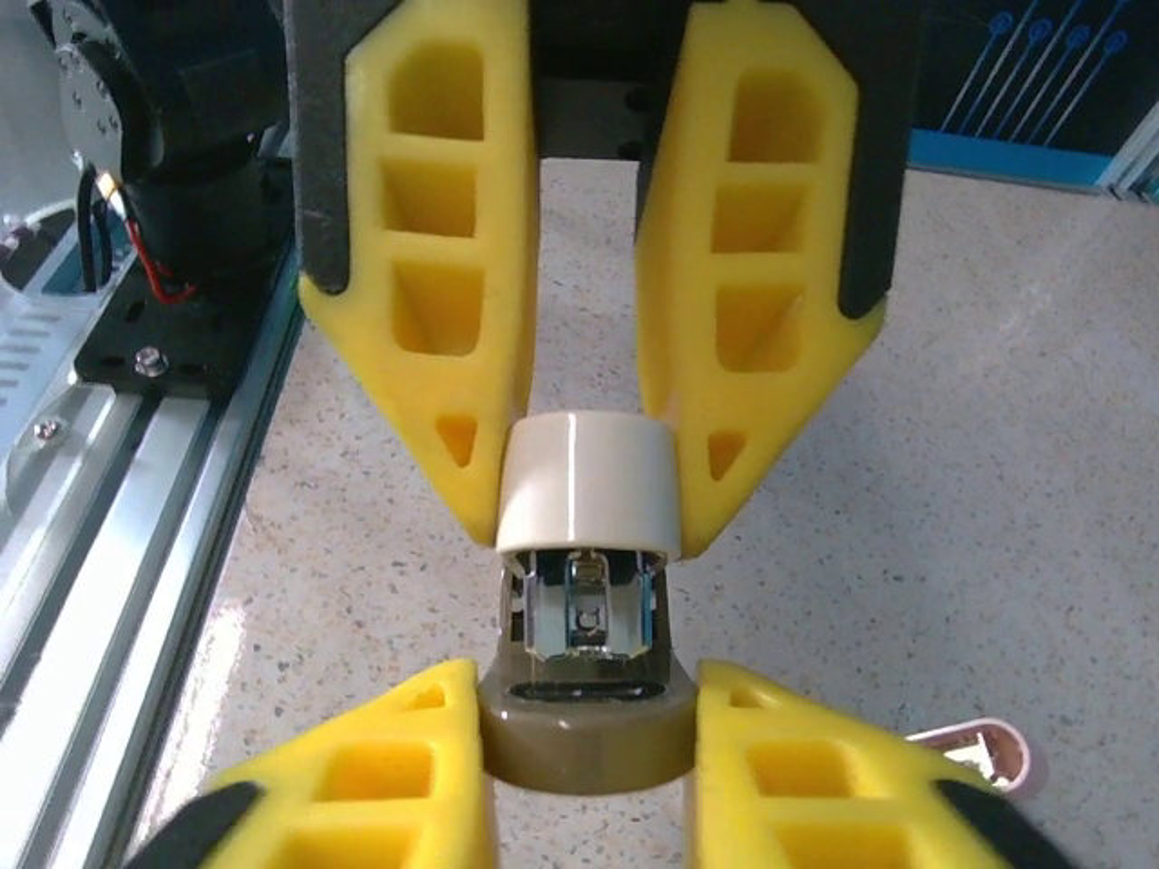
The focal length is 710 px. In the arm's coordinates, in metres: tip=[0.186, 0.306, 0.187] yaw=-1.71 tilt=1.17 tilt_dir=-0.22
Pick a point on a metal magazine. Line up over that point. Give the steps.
Metal magazine: pixel (584, 616)
Spot straight below the gripper: (592, 705)
Offset right in the image ≈ -0.004 m
Offset up in the image ≈ 0.002 m
Image right, in the arm's axes = (cos(yaw), sin(yaw)) = (cos(-1.71), sin(-1.71)) = (-0.139, -0.990)
Image up, in the arm's axes = (-sin(yaw), cos(yaw)) = (0.990, -0.139)
Move = offset right * image right + offset up * image up = -0.004 * (-0.139, -0.990) + 0.002 * (0.990, -0.139) = (0.003, 0.004) m
New position = tip + move = (0.186, 0.306) + (0.003, 0.004) = (0.189, 0.310) m
Length of the move = sqrt(0.003^2 + 0.004^2) = 0.005 m
Lined up before the move (within 0.02 m)? 0.005 < 0.02, so yes
